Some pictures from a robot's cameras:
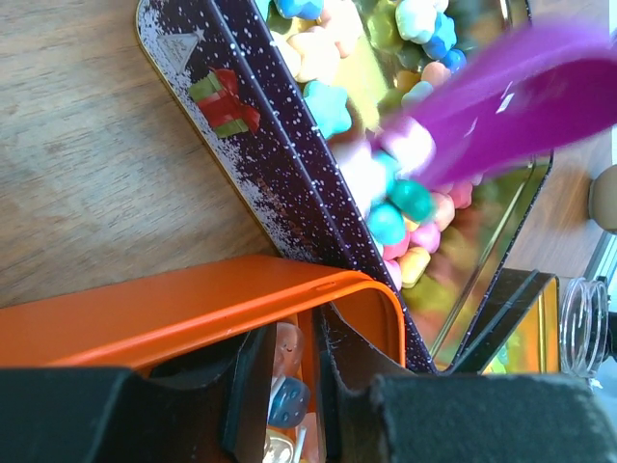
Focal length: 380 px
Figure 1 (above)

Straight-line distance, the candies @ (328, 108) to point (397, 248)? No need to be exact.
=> 0.08m.
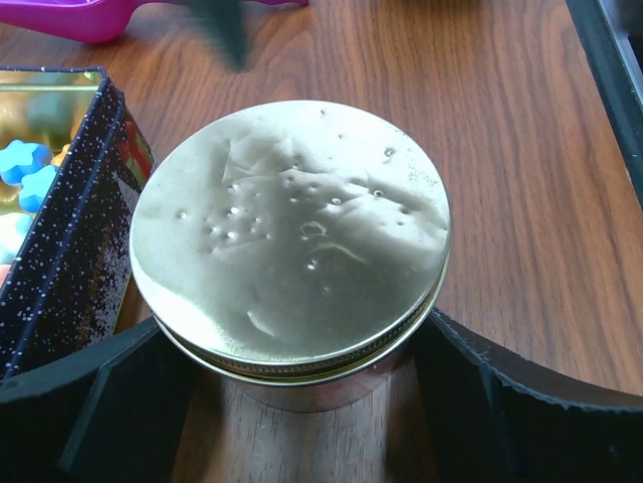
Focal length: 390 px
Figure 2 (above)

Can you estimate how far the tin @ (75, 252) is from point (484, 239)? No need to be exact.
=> 0.16m.
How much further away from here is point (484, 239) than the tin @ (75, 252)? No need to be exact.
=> 0.04m.
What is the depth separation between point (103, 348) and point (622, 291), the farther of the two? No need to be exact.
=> 0.06m.
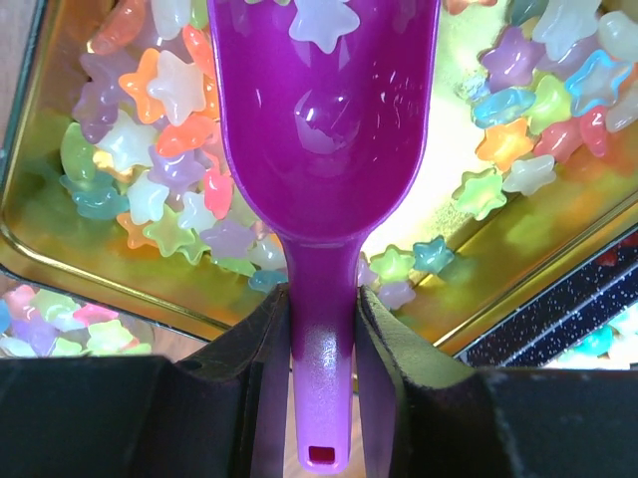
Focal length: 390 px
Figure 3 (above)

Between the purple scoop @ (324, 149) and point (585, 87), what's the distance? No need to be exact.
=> 0.11m.
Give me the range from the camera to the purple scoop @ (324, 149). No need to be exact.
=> 0.11m.
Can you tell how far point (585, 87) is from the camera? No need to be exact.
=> 0.15m.
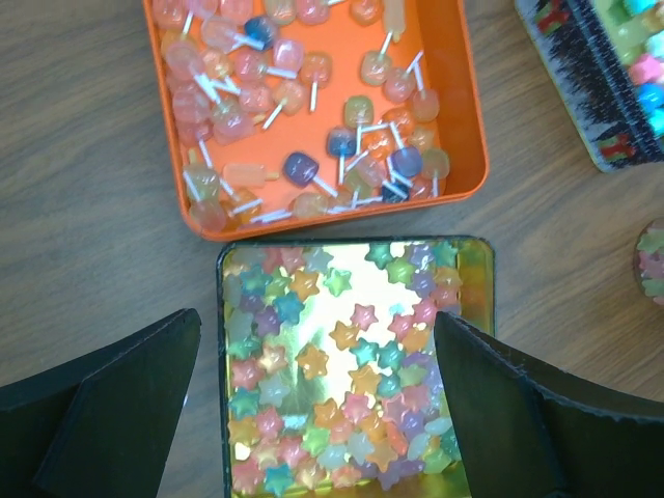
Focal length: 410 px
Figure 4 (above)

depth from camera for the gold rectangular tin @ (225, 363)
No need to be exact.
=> 0.24m.
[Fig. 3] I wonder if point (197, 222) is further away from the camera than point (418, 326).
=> No.
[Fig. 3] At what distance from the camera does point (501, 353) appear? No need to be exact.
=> 0.19m.
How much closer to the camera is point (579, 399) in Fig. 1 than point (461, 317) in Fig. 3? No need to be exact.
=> 0.16m.
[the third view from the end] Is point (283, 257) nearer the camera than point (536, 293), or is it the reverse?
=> Point (283, 257).
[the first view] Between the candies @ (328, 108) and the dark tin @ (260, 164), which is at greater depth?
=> The candies.
